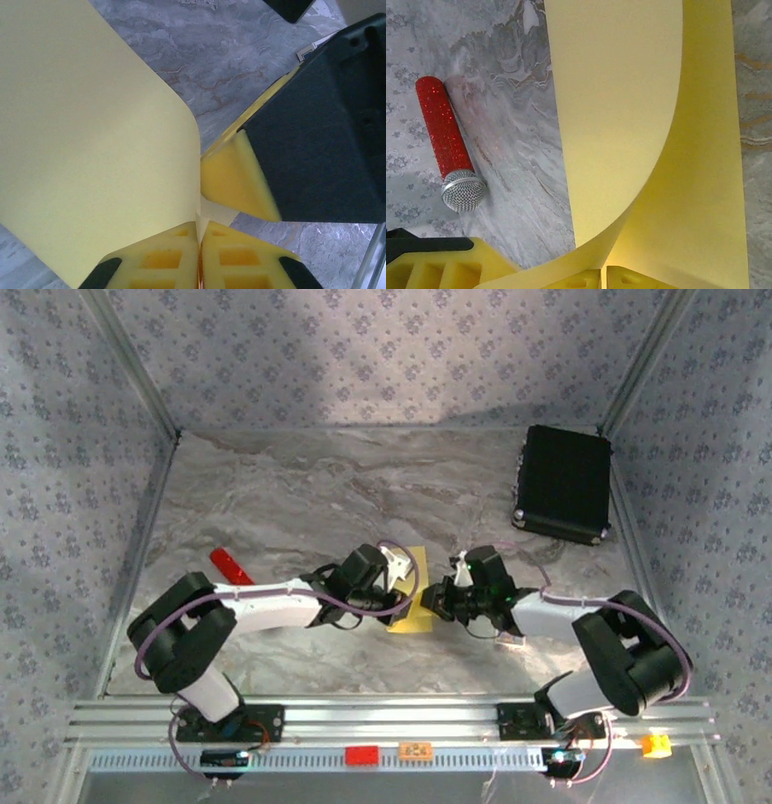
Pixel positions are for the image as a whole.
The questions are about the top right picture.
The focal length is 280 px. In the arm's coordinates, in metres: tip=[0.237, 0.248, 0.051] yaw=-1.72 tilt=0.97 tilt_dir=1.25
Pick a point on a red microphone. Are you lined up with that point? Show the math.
Red microphone: pixel (447, 148)
Going straight down, the gripper lands at: (673, 248)
Gap right in the image ≈ -0.340 m
Gap up in the image ≈ -0.010 m, after correcting for the viewing angle (in raw pixels, the point is above the landing spot)
Image right, in the arm's axes = (cos(yaw), sin(yaw)) = (cos(-1.72), sin(-1.72)) = (-0.149, -0.989)
Image up, in the arm's axes = (-sin(yaw), cos(yaw)) = (0.989, -0.149)
Move = gap right × image right + gap up × image up = -0.340 × (-0.149, -0.989) + (-0.010) × (0.989, -0.149) = (0.041, 0.338) m
Target = tip + move = (0.237, 0.248) + (0.041, 0.338) = (0.278, 0.586) m
Distance to move = √(0.041² + 0.338²) = 0.340 m
Lined up (within 0.02 m)? 0.340 ≥ 0.02, so no
